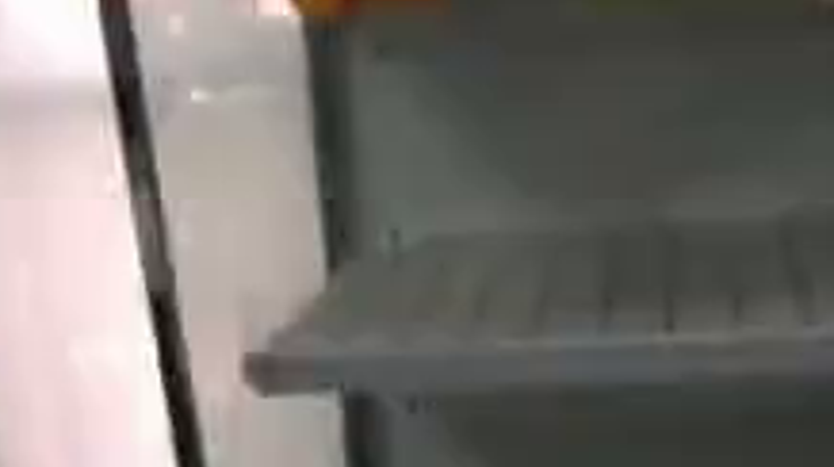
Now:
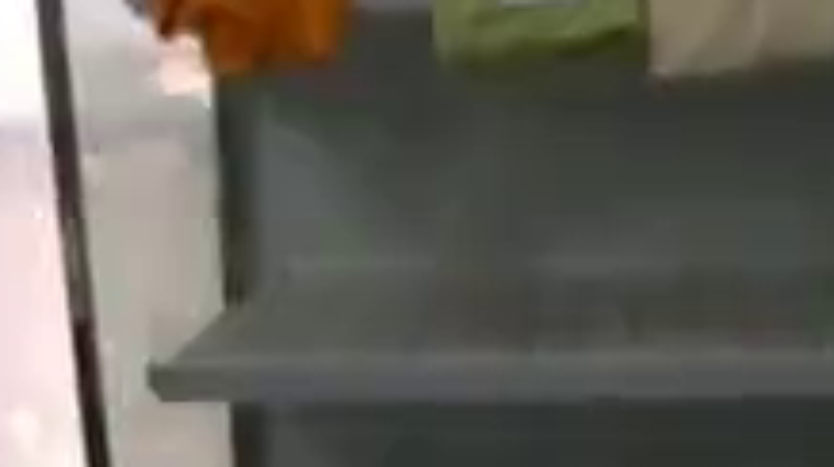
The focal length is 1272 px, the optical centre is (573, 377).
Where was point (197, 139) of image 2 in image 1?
[287, 91]
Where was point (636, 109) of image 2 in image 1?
[798, 27]
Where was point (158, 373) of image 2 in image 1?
[254, 364]
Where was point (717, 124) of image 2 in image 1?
out of view
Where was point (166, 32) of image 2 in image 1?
out of view
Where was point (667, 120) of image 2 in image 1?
out of view
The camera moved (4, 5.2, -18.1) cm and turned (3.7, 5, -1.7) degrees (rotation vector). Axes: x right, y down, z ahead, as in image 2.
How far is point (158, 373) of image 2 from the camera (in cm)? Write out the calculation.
Match in image 1: (254, 364)
Lens distortion: small
Without the rotation = (254, 364) rotated by (-3.7, -5, 1.7) degrees = (132, 436)
Disparity in y = 436 - 373 = 63 px
Pixels from centre = 436 - 377 = 59 px
Depth = (focal length · move down - pixels from centre · move ahead) / disparity = (1272 · 5.2 - 59 · (-18.1)) / 63 = (6614.4 - (-1067.9)) / 63 = 7682.3 / 63 = 121.9 cm
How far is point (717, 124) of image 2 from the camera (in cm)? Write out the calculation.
Match in image 1: out of view, so can't triangulate
Estimated depth ≈ 152.6 cm
